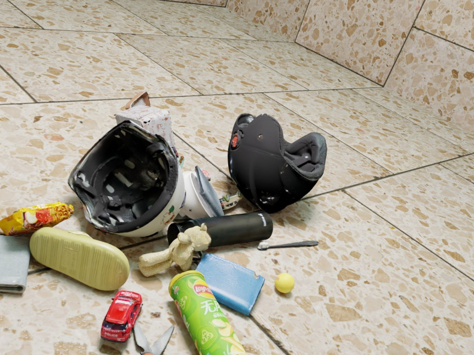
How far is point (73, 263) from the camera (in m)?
0.88
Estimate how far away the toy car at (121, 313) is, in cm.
84.0
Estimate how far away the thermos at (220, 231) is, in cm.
111.0
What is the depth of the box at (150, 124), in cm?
125.8
